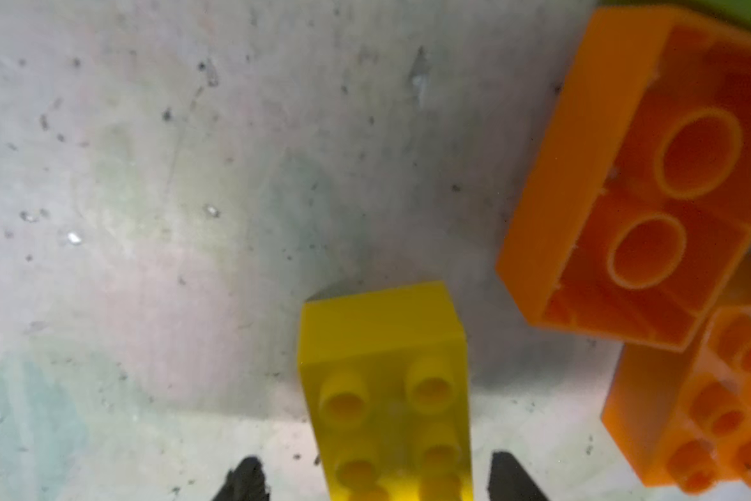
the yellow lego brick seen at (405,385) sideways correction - right: 7 mm
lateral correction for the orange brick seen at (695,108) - right
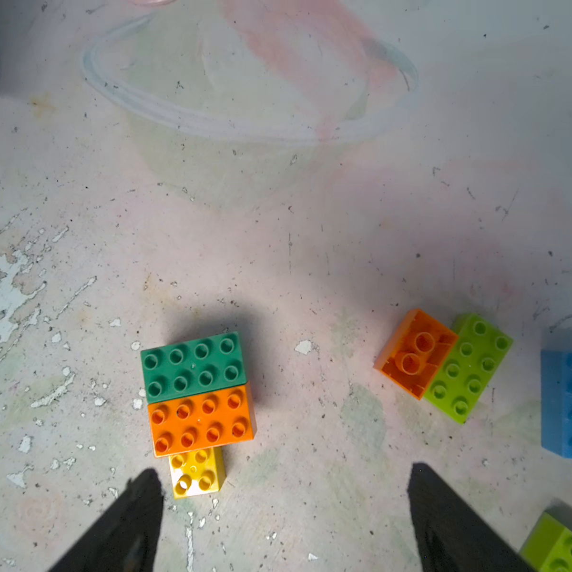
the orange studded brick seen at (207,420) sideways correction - left: 45 mm
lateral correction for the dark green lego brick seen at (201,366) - left
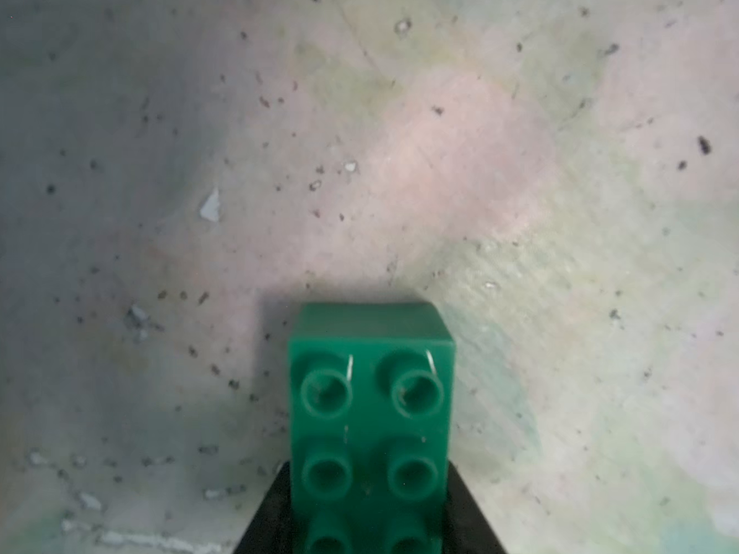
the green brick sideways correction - left: 5 mm
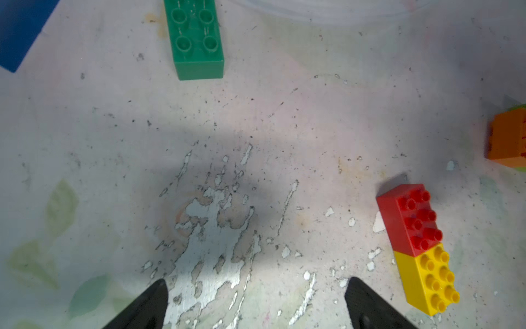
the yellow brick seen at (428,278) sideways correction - right: 138 mm
